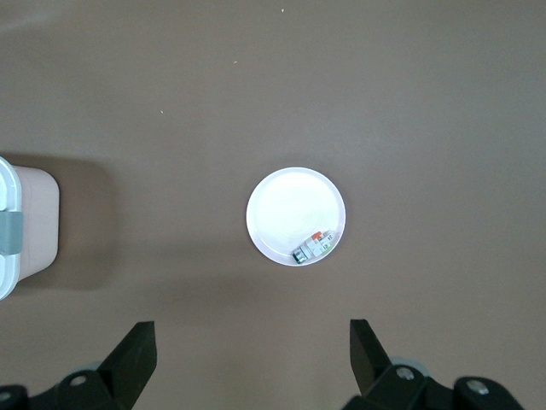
Does the white plate at 296,202 fit in 30 cm of space side to side?
Answer: Yes.
What's the depth of the white plate at 296,202 in this frame in cm? Round it.
Answer: 63
